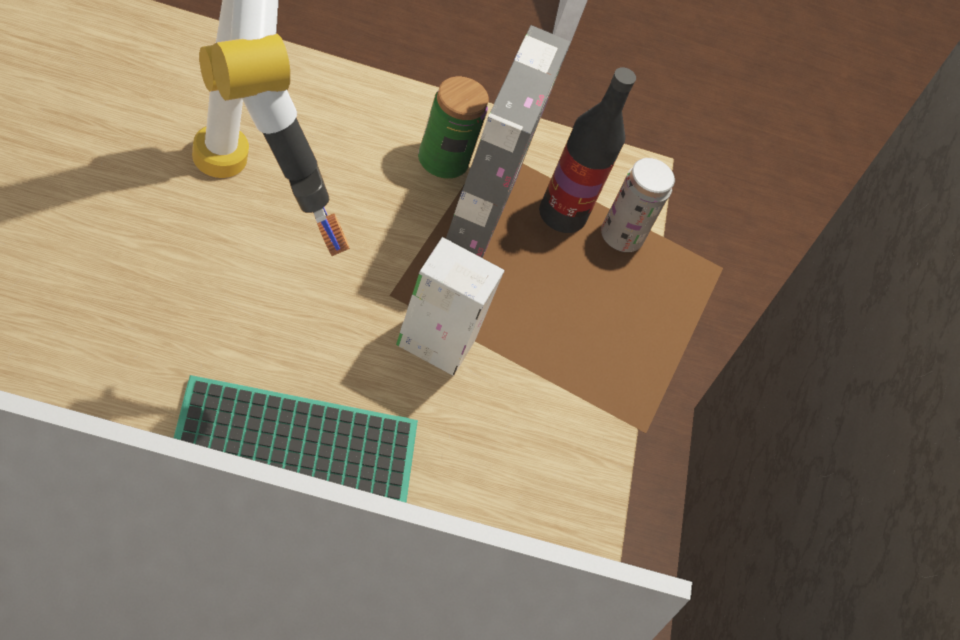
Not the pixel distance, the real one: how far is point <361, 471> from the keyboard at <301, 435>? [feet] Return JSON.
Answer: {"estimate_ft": 0.3}
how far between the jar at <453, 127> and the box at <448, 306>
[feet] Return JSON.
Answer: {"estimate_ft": 1.1}
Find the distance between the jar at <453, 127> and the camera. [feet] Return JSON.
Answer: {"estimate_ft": 6.3}
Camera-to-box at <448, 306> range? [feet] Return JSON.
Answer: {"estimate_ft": 5.6}
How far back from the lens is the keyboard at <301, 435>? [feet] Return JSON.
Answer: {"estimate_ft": 5.6}
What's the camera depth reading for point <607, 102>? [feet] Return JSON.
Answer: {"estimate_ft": 6.0}
